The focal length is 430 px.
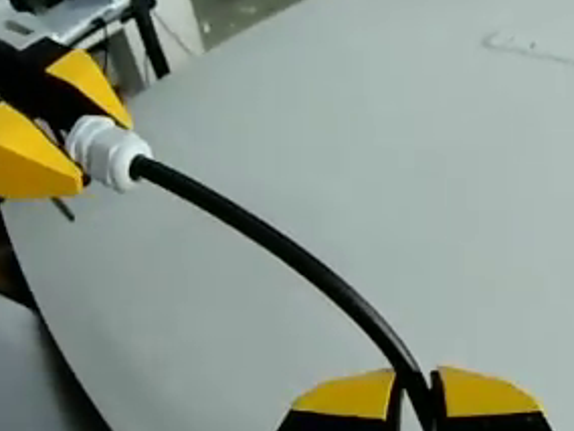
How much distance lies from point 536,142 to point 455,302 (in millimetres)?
184

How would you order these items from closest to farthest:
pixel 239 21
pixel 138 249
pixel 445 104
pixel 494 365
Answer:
pixel 494 365 < pixel 138 249 < pixel 445 104 < pixel 239 21

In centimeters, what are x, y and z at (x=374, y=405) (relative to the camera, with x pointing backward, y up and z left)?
(-8.6, -4.2, -1.7)

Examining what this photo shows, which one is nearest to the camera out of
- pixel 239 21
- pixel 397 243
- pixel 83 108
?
pixel 83 108

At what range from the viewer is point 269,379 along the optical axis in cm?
24.9

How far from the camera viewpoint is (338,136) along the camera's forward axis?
0.41 m

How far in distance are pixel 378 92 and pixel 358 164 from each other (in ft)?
0.44

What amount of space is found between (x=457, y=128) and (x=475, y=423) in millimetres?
345

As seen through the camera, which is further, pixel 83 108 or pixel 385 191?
pixel 385 191

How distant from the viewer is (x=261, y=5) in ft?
11.34

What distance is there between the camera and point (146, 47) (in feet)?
2.53

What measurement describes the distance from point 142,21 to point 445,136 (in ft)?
2.07

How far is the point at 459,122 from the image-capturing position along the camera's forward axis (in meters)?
0.38

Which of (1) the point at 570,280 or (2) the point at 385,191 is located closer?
(1) the point at 570,280

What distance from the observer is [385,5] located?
68.6cm

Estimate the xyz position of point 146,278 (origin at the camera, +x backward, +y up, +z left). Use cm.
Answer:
(-34.3, -5.3, 11.9)

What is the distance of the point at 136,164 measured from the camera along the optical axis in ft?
0.42

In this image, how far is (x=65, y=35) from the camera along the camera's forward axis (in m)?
0.53

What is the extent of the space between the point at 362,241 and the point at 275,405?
133mm

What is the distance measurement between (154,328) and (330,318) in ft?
0.43

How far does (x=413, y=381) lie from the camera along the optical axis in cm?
10.6

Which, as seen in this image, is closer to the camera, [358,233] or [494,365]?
[494,365]

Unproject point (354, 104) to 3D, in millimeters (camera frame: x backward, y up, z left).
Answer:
(-450, 121, -72)
